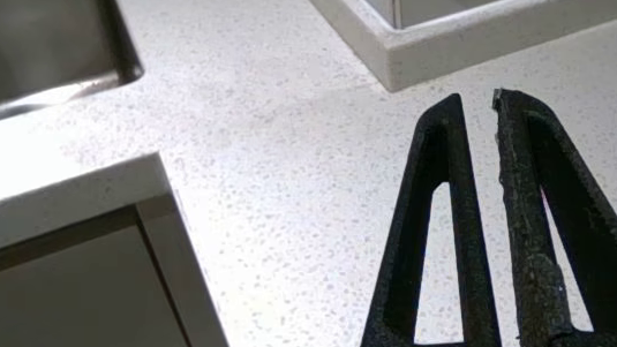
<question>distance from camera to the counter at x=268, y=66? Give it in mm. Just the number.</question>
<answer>629</answer>
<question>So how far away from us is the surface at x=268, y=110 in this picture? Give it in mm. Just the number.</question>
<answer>583</answer>
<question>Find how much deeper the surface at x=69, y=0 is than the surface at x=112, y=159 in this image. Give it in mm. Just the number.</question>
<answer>417</answer>
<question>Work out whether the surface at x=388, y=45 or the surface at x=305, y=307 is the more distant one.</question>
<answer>surface at x=388, y=45</answer>
